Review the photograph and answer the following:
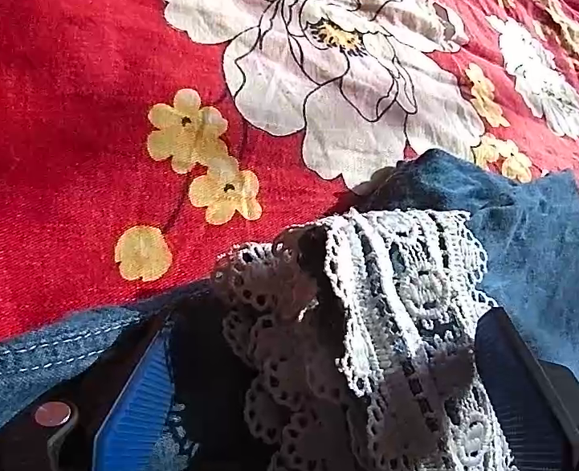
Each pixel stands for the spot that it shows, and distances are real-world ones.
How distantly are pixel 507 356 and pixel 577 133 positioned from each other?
0.914ft

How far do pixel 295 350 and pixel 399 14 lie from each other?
19.6 cm

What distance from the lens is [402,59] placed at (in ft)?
0.731

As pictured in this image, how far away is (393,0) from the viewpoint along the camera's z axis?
9.30 inches

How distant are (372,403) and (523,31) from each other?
1.117ft

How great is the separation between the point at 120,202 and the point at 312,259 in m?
0.061

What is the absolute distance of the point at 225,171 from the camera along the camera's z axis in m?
0.156

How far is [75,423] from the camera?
0.075 metres

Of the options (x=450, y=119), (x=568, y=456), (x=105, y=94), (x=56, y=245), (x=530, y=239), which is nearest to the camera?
(x=568, y=456)

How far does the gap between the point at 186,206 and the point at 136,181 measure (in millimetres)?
17

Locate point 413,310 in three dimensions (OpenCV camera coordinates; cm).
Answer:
(2.9, 1.8, 11.3)

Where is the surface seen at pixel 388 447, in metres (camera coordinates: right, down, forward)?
(0.020, 0.045, 0.097)

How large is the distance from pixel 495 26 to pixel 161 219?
0.925ft

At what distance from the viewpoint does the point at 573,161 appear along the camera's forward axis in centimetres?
27.7

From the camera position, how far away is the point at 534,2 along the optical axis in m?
0.356

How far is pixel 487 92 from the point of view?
0.829 ft

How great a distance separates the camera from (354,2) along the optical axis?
226 millimetres

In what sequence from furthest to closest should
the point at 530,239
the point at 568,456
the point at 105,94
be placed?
the point at 530,239
the point at 105,94
the point at 568,456

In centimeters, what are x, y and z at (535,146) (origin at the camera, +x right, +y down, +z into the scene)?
(14.0, -4.9, 25.5)

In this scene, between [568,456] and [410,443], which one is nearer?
[568,456]

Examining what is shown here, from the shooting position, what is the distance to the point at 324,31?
0.666 feet

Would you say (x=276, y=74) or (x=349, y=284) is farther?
(x=276, y=74)

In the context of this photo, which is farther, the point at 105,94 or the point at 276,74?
the point at 276,74
